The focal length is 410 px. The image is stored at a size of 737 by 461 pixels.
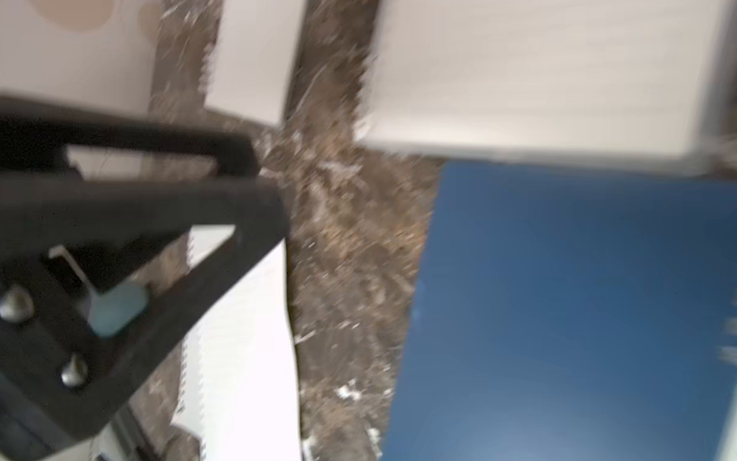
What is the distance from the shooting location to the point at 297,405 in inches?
11.94

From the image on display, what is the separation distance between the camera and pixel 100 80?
623mm

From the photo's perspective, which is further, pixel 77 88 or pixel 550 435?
pixel 77 88

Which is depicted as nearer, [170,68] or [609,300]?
[609,300]

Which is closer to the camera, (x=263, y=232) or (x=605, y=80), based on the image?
(x=263, y=232)

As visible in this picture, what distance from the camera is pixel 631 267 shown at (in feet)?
0.526

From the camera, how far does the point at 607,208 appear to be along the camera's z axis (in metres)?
0.170

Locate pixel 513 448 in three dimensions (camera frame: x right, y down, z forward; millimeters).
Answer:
(70, 98, 184)

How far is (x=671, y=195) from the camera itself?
0.505 ft

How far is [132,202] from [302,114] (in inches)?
9.95

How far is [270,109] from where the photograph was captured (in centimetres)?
36.6

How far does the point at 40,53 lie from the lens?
57.6 cm

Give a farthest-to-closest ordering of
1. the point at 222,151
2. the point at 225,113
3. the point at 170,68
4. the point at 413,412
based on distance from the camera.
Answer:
the point at 170,68 → the point at 225,113 → the point at 413,412 → the point at 222,151

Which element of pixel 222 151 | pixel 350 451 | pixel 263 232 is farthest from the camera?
pixel 350 451

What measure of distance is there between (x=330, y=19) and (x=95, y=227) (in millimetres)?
276

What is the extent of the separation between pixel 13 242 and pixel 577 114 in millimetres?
198

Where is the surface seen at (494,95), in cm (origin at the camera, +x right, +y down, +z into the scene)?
(6.5, -6.4, 21.3)

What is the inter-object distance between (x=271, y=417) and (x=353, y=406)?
0.098 metres

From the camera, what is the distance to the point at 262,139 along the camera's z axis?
37.9 centimetres

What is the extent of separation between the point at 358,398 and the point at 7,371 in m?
0.201

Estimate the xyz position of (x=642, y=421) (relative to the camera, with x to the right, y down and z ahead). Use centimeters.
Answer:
(10.9, 7.0, 15.0)

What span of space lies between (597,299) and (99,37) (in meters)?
0.708

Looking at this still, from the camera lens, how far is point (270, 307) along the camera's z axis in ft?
1.117
